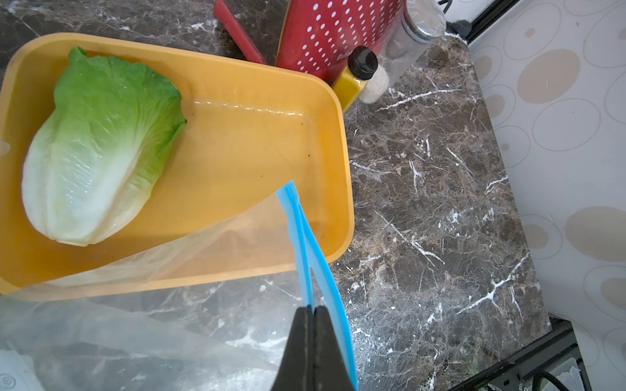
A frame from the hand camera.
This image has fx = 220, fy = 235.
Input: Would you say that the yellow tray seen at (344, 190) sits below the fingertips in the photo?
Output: no
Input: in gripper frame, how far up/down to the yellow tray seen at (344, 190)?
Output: 43 mm down
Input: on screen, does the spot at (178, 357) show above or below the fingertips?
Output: below
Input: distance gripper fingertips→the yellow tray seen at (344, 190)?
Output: about 219 mm
